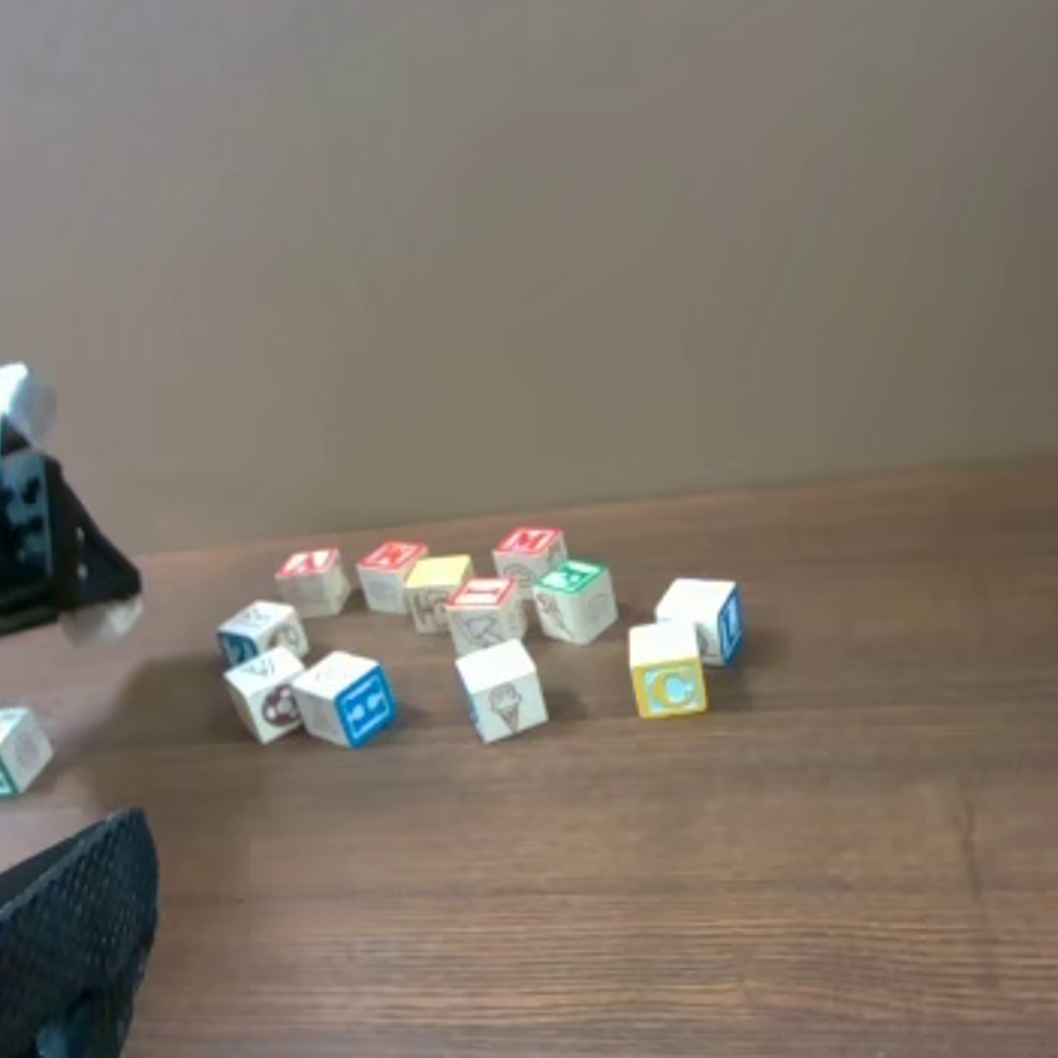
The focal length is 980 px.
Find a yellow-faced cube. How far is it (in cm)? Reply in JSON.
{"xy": [667, 664], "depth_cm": 41.9}
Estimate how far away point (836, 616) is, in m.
0.479
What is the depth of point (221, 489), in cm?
67.3
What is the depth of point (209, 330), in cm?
62.1
